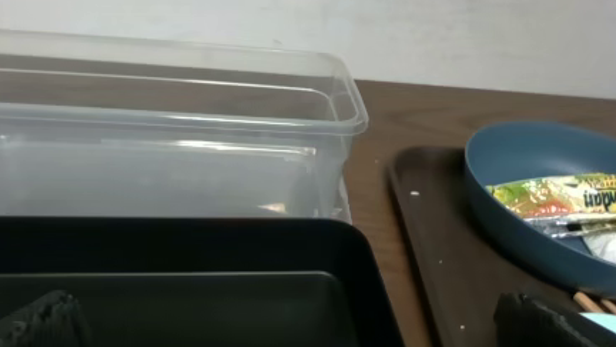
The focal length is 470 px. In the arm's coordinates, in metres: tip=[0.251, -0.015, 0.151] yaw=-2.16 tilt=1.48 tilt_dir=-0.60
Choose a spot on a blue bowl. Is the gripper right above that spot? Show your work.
Blue bowl: pixel (524, 154)
Going straight down, the gripper lands: below the image
Gap right in the image ≈ 0.247 m
Gap up in the image ≈ 0.318 m
Image right, in the arm's axes = (cos(yaw), sin(yaw)) = (cos(-2.16), sin(-2.16)) = (-0.556, -0.831)
Image up, in the arm's axes = (-sin(yaw), cos(yaw)) = (0.831, -0.556)
Move = gap right × image right + gap up × image up = 0.247 × (-0.556, -0.831) + 0.318 × (0.831, -0.556) = (0.127, -0.382) m
Target = tip + move = (0.251, -0.015) + (0.127, -0.382) = (0.378, -0.397) m
Length of the move = √(0.127² + (-0.382)²) = 0.403 m
Lined up (within 0.02 m)? 0.403 ≥ 0.02, so no
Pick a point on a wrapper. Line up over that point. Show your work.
Wrapper: pixel (579, 199)
Going straight down, the gripper lands: below the image
Gap right in the image ≈ 0.246 m
Gap up in the image ≈ 0.227 m
Image right, in the arm's axes = (cos(yaw), sin(yaw)) = (cos(-2.16), sin(-2.16)) = (-0.556, -0.831)
Image up, in the arm's axes = (-sin(yaw), cos(yaw)) = (0.831, -0.556)
Move = gap right × image right + gap up × image up = 0.246 × (-0.556, -0.831) + 0.227 × (0.831, -0.556) = (0.052, -0.331) m
Target = tip + move = (0.251, -0.015) + (0.052, -0.331) = (0.303, -0.346) m
Length of the move = √(0.052² + (-0.331)²) = 0.335 m
Already lined up (within 0.02 m)? 0.335 ≥ 0.02, so no
